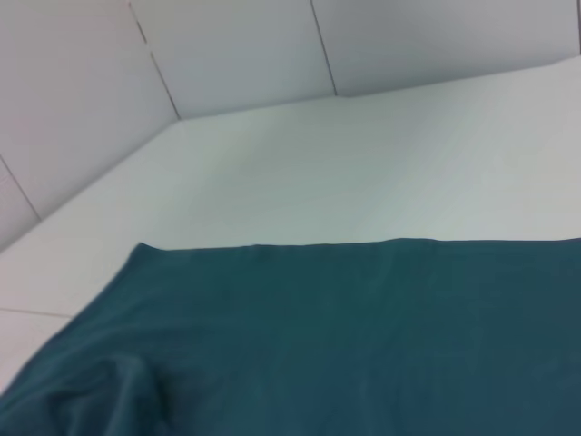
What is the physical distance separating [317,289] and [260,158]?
39.4cm

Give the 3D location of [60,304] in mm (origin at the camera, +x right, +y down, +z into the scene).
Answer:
(-279, 100, 658)

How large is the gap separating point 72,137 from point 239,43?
351 mm

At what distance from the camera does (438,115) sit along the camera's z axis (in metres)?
0.789

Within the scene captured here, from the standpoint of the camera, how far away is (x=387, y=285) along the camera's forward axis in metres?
0.487

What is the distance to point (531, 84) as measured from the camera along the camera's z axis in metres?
0.785

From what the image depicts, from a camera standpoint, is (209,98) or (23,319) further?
(209,98)

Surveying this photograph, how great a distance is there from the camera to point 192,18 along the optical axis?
3.455 ft

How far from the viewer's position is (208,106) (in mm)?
1166

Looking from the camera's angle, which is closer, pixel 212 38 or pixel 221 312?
pixel 221 312

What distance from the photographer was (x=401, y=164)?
68.9 cm

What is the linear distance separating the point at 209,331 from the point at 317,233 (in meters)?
0.166

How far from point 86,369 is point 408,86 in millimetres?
676

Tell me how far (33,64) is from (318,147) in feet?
1.665

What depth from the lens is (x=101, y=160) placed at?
41.47 inches

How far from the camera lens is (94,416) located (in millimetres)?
460

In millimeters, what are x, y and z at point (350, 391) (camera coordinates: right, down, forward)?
(40, 122, 396)

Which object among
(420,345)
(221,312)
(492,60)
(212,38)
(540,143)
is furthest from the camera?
(212,38)

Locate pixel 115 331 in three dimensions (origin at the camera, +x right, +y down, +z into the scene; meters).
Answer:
(-0.182, 0.112, 0.561)

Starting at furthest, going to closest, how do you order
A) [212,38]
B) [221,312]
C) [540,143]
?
1. [212,38]
2. [540,143]
3. [221,312]

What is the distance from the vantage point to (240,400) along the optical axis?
42.3cm

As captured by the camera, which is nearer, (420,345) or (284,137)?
(420,345)

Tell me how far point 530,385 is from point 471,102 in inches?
20.89
